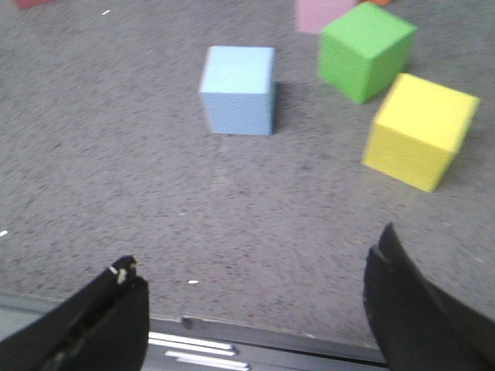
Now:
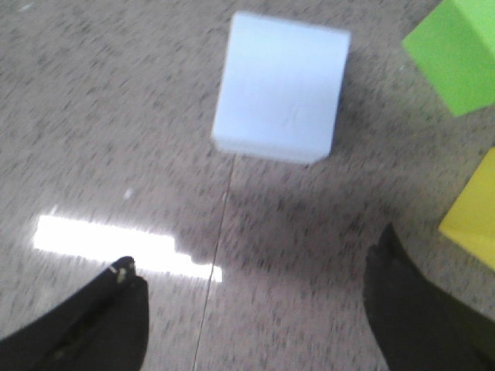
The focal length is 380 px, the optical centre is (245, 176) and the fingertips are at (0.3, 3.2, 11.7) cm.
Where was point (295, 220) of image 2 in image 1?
[263, 166]
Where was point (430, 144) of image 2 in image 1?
[347, 120]
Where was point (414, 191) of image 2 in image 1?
[342, 146]
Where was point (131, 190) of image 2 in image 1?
[156, 158]
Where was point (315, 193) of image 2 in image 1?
[276, 151]
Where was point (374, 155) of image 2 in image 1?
[312, 129]
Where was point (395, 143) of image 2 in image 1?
[324, 122]
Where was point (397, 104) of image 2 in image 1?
[321, 103]
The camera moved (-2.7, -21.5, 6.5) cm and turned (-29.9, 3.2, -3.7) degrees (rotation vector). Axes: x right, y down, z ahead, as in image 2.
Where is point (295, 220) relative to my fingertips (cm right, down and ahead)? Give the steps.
Same point in image 1: (263, 166)
Lens distortion: small
Corrected for the turn = (263, 166) rotated by (29.9, -3.2, 3.7) degrees = (250, -55)
Parallax in y = -55 − 220 = -275 px
Pixels from centre = -55 − 176 = -231 px
Depth = (focal length × move down − pixels from centre × move ahead) ÷ parallax = (380 × (-21.5) − (-231) × 6.5) ÷ (-275) = (-8170 − (-1501.5)) ÷ (-275) = -6668.5 ÷ (-275) = 24.2 cm
Right of the camera = (x − centre x) × depth ÷ focal length = (295 − 245) × 24.2 ÷ 380 = 3.2 cm
Down from the camera = (y − centre y) × depth ÷ focal length = (220 − 176) × 24.2 ÷ 380 = 2.8 cm
From the fingertips = (right, down, depth) − fingertips = (3.2, 2.8, 24.2) − (0.3, 3.2, 11.7) = (2.9, -0.4, 12.5) cm
Between the fingers? no
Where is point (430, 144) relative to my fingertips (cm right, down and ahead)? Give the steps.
Same point in image 1: (347, 120)
Lens distortion: small
Corrected for the turn = (347, 120) rotated by (29.9, -3.2, 3.7) degrees = (358, -112)
Parallax in y = -112 − 144 = -256 px
Pixels from centre = -112 − 176 = -288 px
Depth = (focal length × move down − pixels from centre × move ahead) ÷ parallax = (380 × (-21.5) − (-288) × 6.5) ÷ (-256) = (-8170 − (-1872)) ÷ (-256) = -6298 ÷ (-256) = 24.6 cm
Right of the camera = (x − centre x) × depth ÷ focal length = (430 − 245) × 24.6 ÷ 380 = 12.0 cm
Down from the camera = (y − centre y) × depth ÷ focal length = (144 − 176) × 24.6 ÷ 380 = -2.1 cm
From the fingertips = (right, down, depth) − fingertips = (12.0, -2.1, 24.6) − (0.3, 3.2, 11.7) = (11.7, -5.3, 12.9) cm
Between the fingers? no
